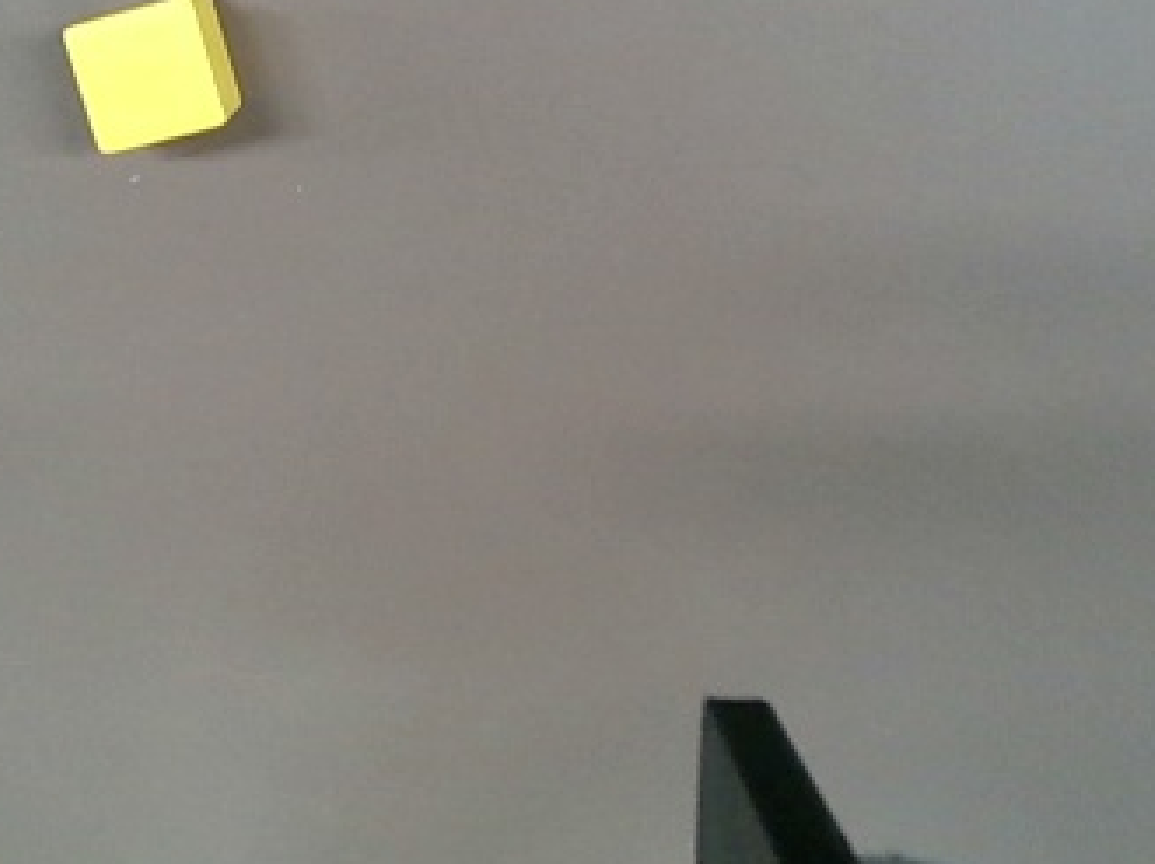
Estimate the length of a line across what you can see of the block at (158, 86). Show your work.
Real size ≈ 4.9 cm
Edge pixels: (137, 9), (173, 141)
Apparent size = √((173 − 137)² + (141 − 9)²) = 137 px
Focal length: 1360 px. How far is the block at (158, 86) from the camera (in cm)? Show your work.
Depth = focal length × real size / apparent size = 1360 × 4.9 / 137 = 48.6 cm
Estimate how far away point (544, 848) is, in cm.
61.9
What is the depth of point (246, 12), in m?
0.538
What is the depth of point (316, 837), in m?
0.620
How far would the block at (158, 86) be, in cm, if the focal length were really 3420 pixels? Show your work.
Depth = focal length × real size / apparent size = 3420 × 4.9 / 137 = 122.3 cm
